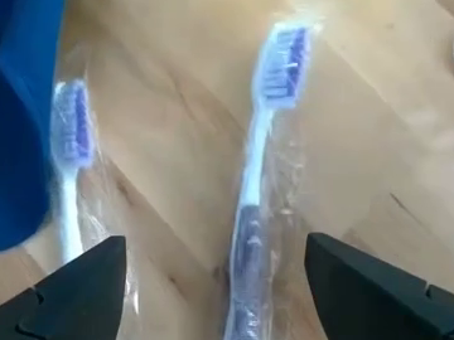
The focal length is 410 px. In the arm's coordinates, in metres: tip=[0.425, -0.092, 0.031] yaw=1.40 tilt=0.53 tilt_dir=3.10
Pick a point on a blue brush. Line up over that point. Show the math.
Blue brush: pixel (279, 78)
Going straight down, the gripper lands at: (222, 247)
Offset right in the picture ≈ 0.020 m
Offset up in the picture ≈ 0.059 m
Picture right, in the arm's axes = (cos(yaw), sin(yaw)) = (cos(1.40), sin(1.40)) = (0.170, 0.985)
Picture up, in the arm's axes = (-sin(yaw), cos(yaw)) = (-0.985, 0.170)
Move = offset right × picture right + offset up × picture up = 0.020 × (0.170, 0.985) + 0.059 × (-0.985, 0.170) = (-0.055, 0.030) m
Target = tip + move = (0.425, -0.092) + (-0.055, 0.030) = (0.370, -0.062) m
Distance to move = √((-0.055)² + 0.030²) = 0.063 m
Lined up already (within 0.02 m)? 0.063 ≥ 0.02, so no
